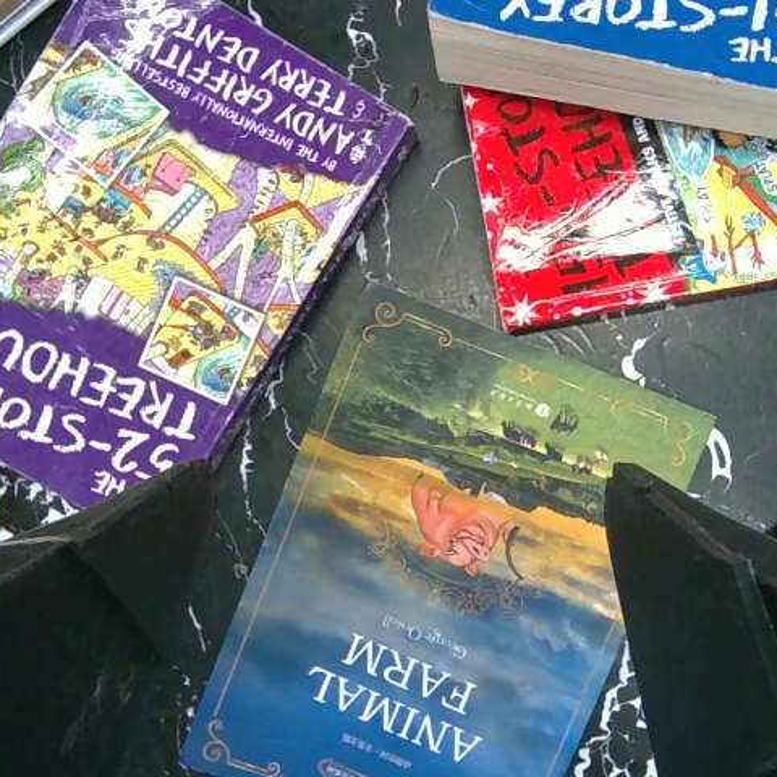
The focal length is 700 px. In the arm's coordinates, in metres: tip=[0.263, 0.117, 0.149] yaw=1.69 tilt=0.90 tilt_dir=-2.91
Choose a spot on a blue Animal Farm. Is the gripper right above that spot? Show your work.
Blue Animal Farm: pixel (450, 551)
Where the gripper would land: (461, 445)
Offset right in the picture ≈ -0.004 m
Offset up in the picture ≈ -0.042 m
Picture right, in the arm's axes = (cos(yaw), sin(yaw)) = (cos(1.69), sin(1.69)) = (-0.119, 0.993)
Picture up, in the arm's axes = (-sin(yaw), cos(yaw)) = (-0.993, -0.119)
Move = offset right × picture right + offset up × picture up = -0.004 × (-0.119, 0.993) + (-0.042) × (-0.993, -0.119) = (0.042, 0.001) m
New position = tip + move = (0.263, 0.117) + (0.042, 0.001) = (0.305, 0.118) m
Distance to move = √(0.042² + 0.001²) = 0.042 m
Lined up (within 0.02 m)? 0.042 ≥ 0.02, so no
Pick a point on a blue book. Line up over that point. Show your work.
Blue book: pixel (645, 42)
Where the gripper would land: (461, 445)
Offset right in the picture ≈ 0.064 m
Offset up in the picture ≈ 0.130 m
Picture right, in the arm's axes = (cos(yaw), sin(yaw)) = (cos(1.69), sin(1.69)) = (-0.119, 0.993)
Picture up, in the arm's axes = (-sin(yaw), cos(yaw)) = (-0.993, -0.119)
Move = offset right × picture right + offset up × picture up = 0.064 × (-0.119, 0.993) + 0.130 × (-0.993, -0.119) = (-0.137, 0.048) m
New position = tip + move = (0.263, 0.117) + (-0.137, 0.048) = (0.126, 0.165) m
Distance to move = √((-0.137)² + 0.048²) = 0.145 m
Lined up before the move (within 0.02 m)? 0.145 ≥ 0.02, so no
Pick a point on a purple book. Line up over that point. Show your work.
Purple book: pixel (125, 242)
Where the gripper would land: (461, 445)
Offset right in the picture ≈ -0.127 m
Offset up in the picture ≈ 0.079 m
Picture right, in the arm's axes = (cos(yaw), sin(yaw)) = (cos(1.69), sin(1.69)) = (-0.119, 0.993)
Picture up, in the arm's axes = (-sin(yaw), cos(yaw)) = (-0.993, -0.119)
Move = offset right × picture right + offset up × picture up = -0.127 × (-0.119, 0.993) + 0.079 × (-0.993, -0.119) = (-0.063, -0.136) m
New position = tip + move = (0.263, 0.117) + (-0.063, -0.136) = (0.200, -0.019) m
Distance to move = √((-0.063)² + (-0.136)²) = 0.150 m
Lined up before the move (within 0.02 m)? 0.150 ≥ 0.02, so no
